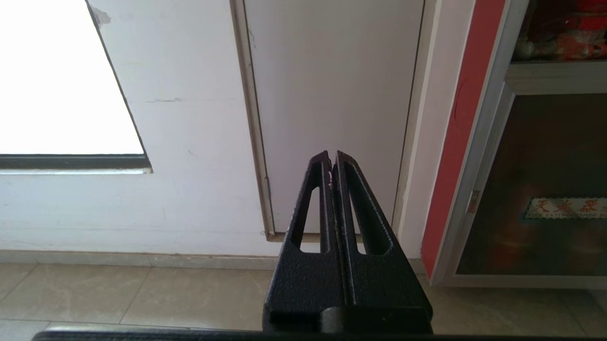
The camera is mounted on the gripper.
Going straight from pixel x=220, y=282 to the tiled floor at x=142, y=299 covers 0.35m.
Comparing the tiled floor at x=142, y=299 and pixel x=479, y=264, the smaller distance from the camera belongs to pixel x=479, y=264.
The image puts pixel x=447, y=316 at a depth of 1.22m.
From the viewpoint of this photo, pixel x=54, y=262 is 1.61m away.
In the real scene, pixel x=508, y=214 and pixel x=222, y=316 are separated by 1.14m, point to point.
The camera is separated from pixel x=508, y=214 by 0.97m.
Pixel x=168, y=77 sits 1.01m from the camera.
Pixel x=220, y=282 lies at roughly 1.43m from the camera.
